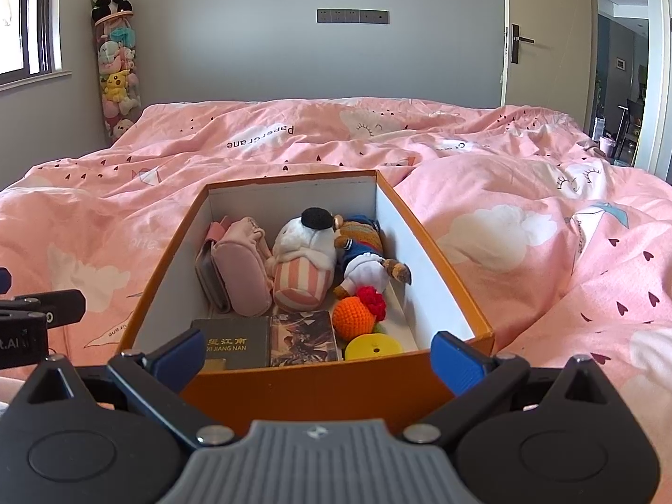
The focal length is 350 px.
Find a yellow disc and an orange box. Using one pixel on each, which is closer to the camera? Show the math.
Yellow disc: pixel (371, 345), depth ≈ 29.4 cm
Orange box: pixel (397, 389), depth ≈ 17.8 cm
Depths: 17.8 < 29.4
Closer to the camera: orange box
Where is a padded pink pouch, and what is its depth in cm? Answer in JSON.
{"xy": [240, 253], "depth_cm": 32.6}
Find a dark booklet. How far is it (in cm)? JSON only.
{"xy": [235, 343], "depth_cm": 28.2}
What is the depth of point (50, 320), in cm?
13.1
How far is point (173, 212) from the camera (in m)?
0.503
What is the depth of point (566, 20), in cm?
146.4
